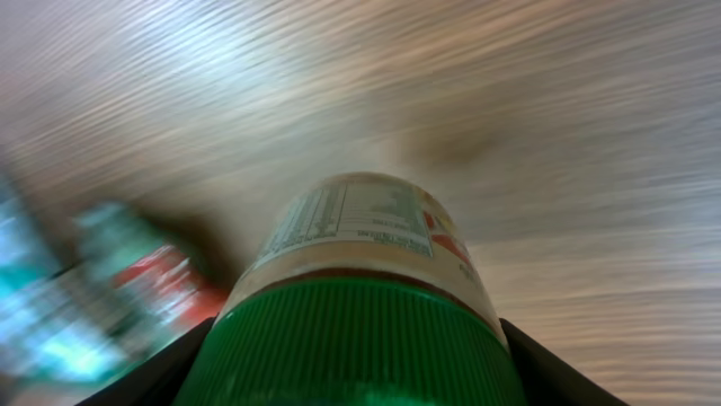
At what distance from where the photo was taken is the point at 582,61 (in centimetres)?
12.8

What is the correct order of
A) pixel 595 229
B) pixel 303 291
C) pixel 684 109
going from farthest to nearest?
pixel 595 229
pixel 684 109
pixel 303 291

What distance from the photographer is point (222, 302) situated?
0.232m

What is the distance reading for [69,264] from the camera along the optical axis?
0.267m

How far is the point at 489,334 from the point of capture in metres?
0.070

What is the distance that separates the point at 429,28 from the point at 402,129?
4.0 cm

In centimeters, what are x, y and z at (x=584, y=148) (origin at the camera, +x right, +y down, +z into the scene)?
(8.8, -2.1, 14.1)

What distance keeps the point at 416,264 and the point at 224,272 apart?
183 millimetres

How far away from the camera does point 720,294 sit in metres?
0.155

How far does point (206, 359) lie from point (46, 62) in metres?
0.208

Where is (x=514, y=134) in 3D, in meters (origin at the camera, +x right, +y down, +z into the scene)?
(0.063, -0.027, 0.145)

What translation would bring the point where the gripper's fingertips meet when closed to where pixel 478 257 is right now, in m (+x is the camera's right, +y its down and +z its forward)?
(0.059, -0.008, 0.081)

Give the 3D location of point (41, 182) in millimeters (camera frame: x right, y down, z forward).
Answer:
(-202, -13, 231)

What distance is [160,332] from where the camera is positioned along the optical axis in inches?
8.96

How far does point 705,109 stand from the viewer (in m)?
0.125

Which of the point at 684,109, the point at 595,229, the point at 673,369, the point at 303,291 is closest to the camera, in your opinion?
the point at 303,291

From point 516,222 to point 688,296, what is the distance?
8.1 centimetres

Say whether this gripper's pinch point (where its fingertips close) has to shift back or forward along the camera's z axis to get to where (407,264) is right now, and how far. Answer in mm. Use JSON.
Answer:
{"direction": "back", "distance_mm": 23}

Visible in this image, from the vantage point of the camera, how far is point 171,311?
0.713 ft

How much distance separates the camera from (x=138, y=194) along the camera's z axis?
0.703 ft

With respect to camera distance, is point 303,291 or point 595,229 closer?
point 303,291

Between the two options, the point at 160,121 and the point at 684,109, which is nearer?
the point at 684,109

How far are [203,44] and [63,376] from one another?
350 millimetres

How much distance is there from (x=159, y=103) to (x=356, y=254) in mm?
158

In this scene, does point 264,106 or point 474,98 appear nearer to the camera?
point 474,98

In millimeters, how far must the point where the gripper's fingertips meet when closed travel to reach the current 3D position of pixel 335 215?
34

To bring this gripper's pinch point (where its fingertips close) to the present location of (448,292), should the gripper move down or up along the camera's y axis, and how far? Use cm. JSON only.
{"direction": "up", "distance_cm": 1.7}
